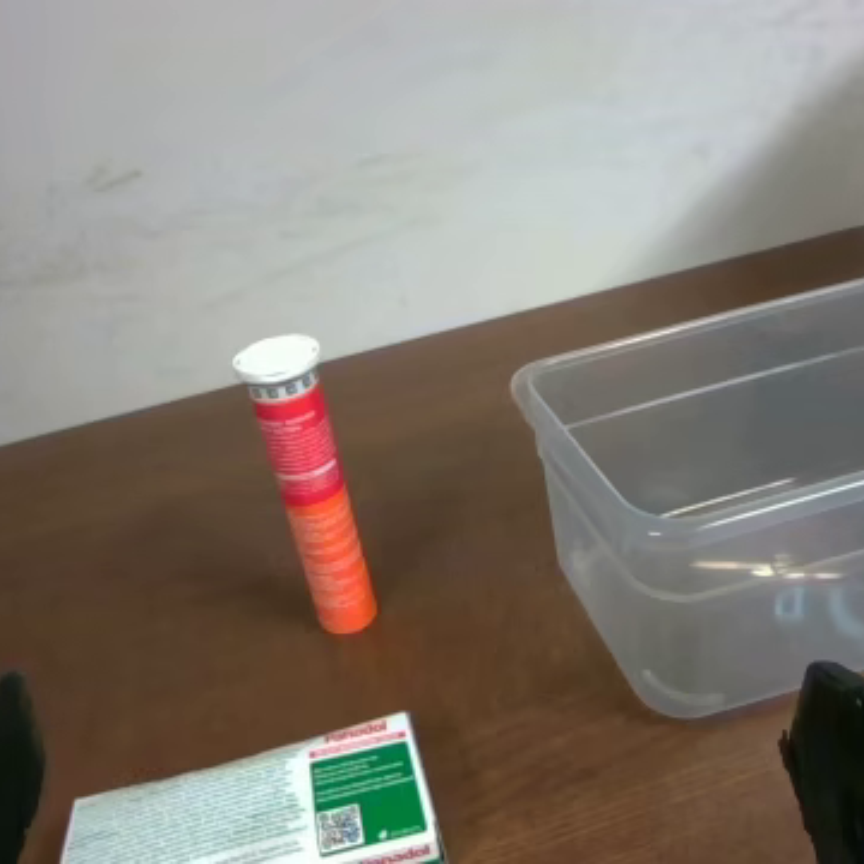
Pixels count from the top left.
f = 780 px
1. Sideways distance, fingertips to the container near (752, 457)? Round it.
Right by 16 cm
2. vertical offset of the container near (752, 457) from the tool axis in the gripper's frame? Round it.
Down by 11 cm
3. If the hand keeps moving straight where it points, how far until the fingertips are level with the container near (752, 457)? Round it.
27 cm
